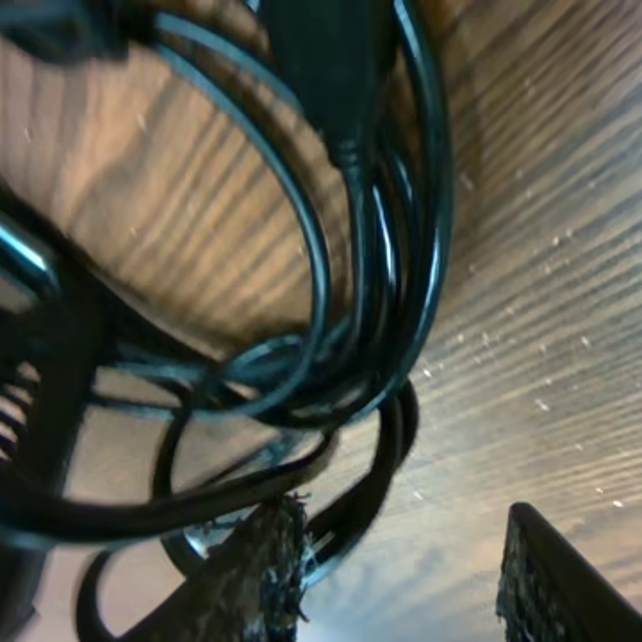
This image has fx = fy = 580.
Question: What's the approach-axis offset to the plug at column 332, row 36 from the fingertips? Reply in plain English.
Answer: The gripper's remaining advance to be level with the plug at column 332, row 36 is 0.5 in.

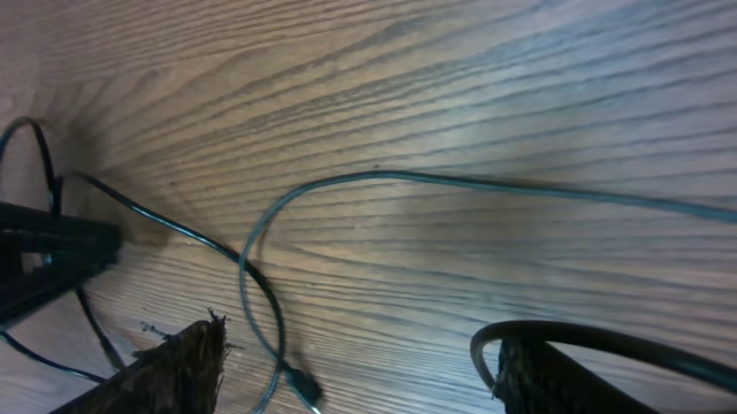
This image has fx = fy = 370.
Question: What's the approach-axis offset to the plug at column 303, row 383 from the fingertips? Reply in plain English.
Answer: The gripper's remaining advance to be level with the plug at column 303, row 383 is 3.9 in.

